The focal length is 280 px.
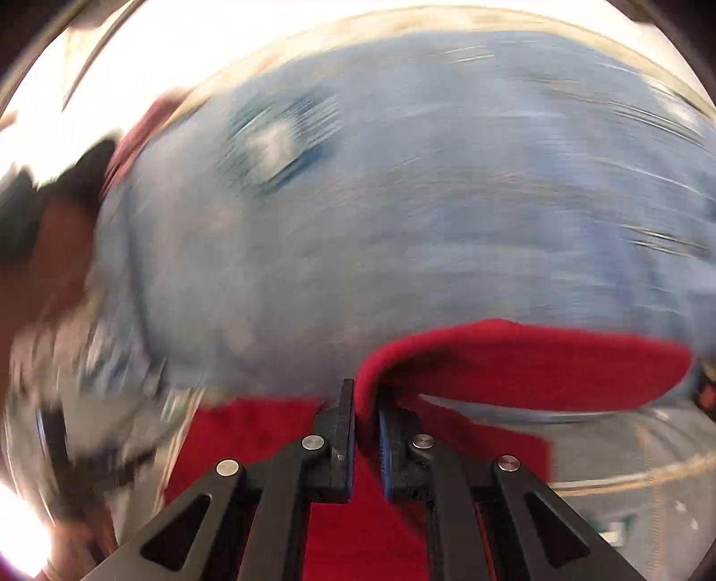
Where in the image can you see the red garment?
[514, 371]

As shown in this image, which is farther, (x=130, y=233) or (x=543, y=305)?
(x=130, y=233)

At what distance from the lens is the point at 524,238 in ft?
0.624

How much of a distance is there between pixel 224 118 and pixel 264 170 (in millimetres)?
98

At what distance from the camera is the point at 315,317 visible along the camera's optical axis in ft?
0.840

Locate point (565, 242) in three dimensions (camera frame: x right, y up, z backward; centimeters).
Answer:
(17.4, 6.1, -17.8)

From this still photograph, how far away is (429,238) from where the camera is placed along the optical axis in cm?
21.3

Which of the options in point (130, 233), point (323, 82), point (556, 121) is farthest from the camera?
point (130, 233)

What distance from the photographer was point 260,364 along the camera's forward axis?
28.9 cm

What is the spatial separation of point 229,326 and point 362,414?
23.7 cm

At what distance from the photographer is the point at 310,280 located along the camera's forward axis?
0.249 m

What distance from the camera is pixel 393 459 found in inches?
2.85

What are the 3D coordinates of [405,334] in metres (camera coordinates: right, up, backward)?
(0.040, -0.017, -0.237)

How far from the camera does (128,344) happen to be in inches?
13.60

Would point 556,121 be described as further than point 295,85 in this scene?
No

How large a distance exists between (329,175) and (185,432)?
363 millimetres

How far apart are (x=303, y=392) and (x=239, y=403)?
0.103 meters

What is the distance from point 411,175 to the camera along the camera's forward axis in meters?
0.202
